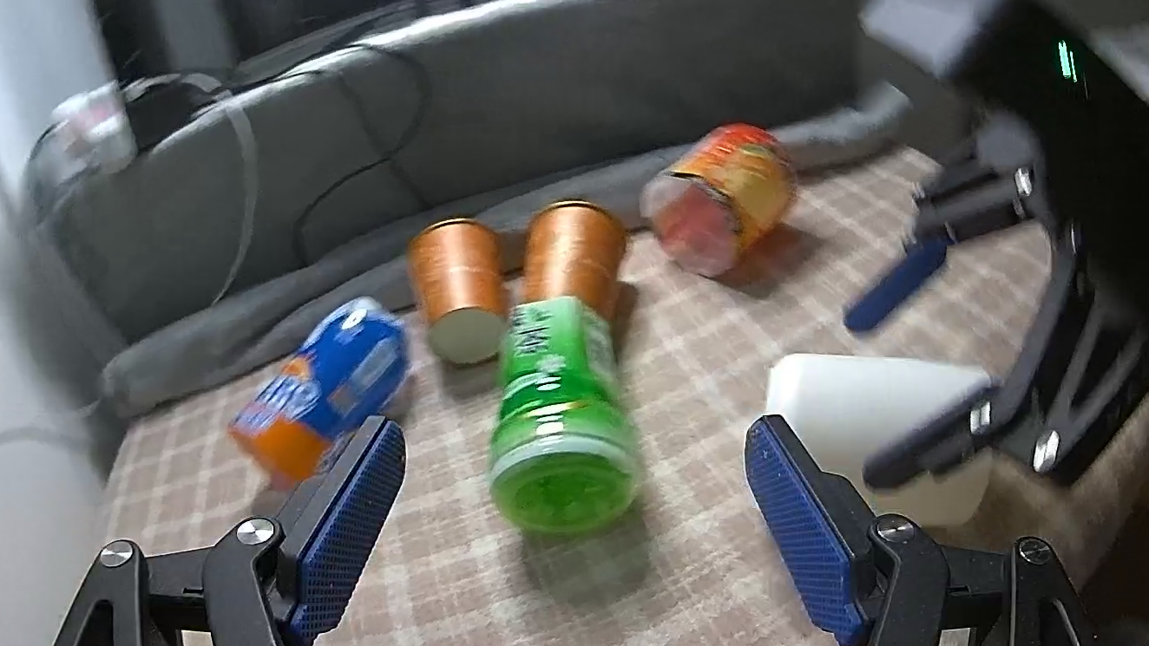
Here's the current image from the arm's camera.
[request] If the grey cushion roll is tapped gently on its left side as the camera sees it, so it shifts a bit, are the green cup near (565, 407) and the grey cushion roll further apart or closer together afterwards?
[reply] closer together
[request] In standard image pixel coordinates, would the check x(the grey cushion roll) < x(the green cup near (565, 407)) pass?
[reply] yes
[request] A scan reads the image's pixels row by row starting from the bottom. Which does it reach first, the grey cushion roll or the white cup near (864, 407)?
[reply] the white cup
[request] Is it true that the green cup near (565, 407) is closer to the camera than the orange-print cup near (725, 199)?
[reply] yes
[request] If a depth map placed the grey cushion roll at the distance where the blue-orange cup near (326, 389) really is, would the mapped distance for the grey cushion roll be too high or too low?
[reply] too low
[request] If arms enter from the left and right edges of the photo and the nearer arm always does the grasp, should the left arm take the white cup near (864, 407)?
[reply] no
